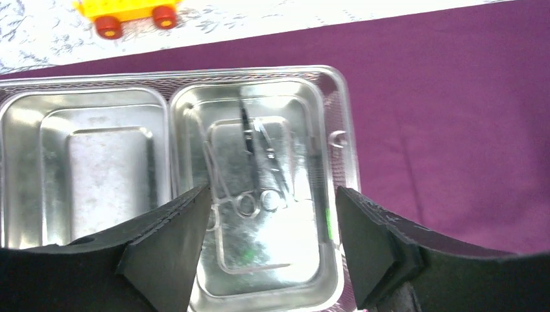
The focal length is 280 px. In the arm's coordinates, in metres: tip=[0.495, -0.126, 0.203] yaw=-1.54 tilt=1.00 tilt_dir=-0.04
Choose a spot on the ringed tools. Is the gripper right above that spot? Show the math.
Ringed tools: pixel (253, 170)
Where the gripper would land: (258, 193)
Gap right in the image ≈ -0.006 m
Gap up in the image ≈ 0.026 m
Image right, in the arm's axes = (cos(yaw), sin(yaw)) = (cos(-1.54), sin(-1.54)) = (0.031, -1.000)
Image up, in the arm's axes = (-sin(yaw), cos(yaw)) = (1.000, 0.031)
Move = gap right * image right + gap up * image up = -0.006 * (0.031, -1.000) + 0.026 * (1.000, 0.031) = (0.026, 0.007) m
Target = tip + move = (0.495, -0.126) + (0.026, 0.007) = (0.521, -0.119) m
Length of the move = sqrt(0.026^2 + 0.007^2) = 0.027 m
Lined up (within 0.02 m)? 0.027 >= 0.02, so no
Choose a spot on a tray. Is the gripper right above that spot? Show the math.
Tray: pixel (338, 97)
Where the gripper would land: (258, 193)
Gap right in the image ≈ 0.075 m
Gap up in the image ≈ 0.095 m
Image right, in the arm's axes = (cos(yaw), sin(yaw)) = (cos(-1.54), sin(-1.54)) = (0.031, -1.000)
Image up, in the arm's axes = (-sin(yaw), cos(yaw)) = (1.000, 0.031)
Move = gap right * image right + gap up * image up = 0.075 * (0.031, -1.000) + 0.095 * (1.000, 0.031) = (0.097, -0.072) m
Target = tip + move = (0.495, -0.126) + (0.097, -0.072) = (0.592, -0.198) m
Length of the move = sqrt(0.097^2 + (-0.072)^2) = 0.121 m
Lined up (within 0.02 m)? 0.121 >= 0.02, so no
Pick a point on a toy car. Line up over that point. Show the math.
Toy car: pixel (132, 12)
Where the gripper would land: (258, 193)
Gap right in the image ≈ -0.145 m
Gap up in the image ≈ 0.200 m
Image right, in the arm's axes = (cos(yaw), sin(yaw)) = (cos(-1.54), sin(-1.54)) = (0.031, -1.000)
Image up, in the arm's axes = (-sin(yaw), cos(yaw)) = (1.000, 0.031)
Move = gap right * image right + gap up * image up = -0.145 * (0.031, -1.000) + 0.200 * (1.000, 0.031) = (0.196, 0.151) m
Target = tip + move = (0.495, -0.126) + (0.196, 0.151) = (0.691, 0.025) m
Length of the move = sqrt(0.196^2 + 0.151^2) = 0.247 m
Lined up before the move (within 0.02 m)? 0.247 >= 0.02, so no
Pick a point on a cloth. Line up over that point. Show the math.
Cloth: pixel (454, 97)
Where the gripper would land: (258, 193)
Gap right in the image ≈ 0.254 m
Gap up in the image ≈ 0.125 m
Image right, in the arm's axes = (cos(yaw), sin(yaw)) = (cos(-1.54), sin(-1.54)) = (0.031, -1.000)
Image up, in the arm's axes = (-sin(yaw), cos(yaw)) = (1.000, 0.031)
Move = gap right * image right + gap up * image up = 0.254 * (0.031, -1.000) + 0.125 * (1.000, 0.031) = (0.133, -0.250) m
Target = tip + move = (0.495, -0.126) + (0.133, -0.250) = (0.628, -0.376) m
Length of the move = sqrt(0.133^2 + (-0.250)^2) = 0.283 m
Lined up before the move (within 0.02 m)? 0.283 >= 0.02, so no
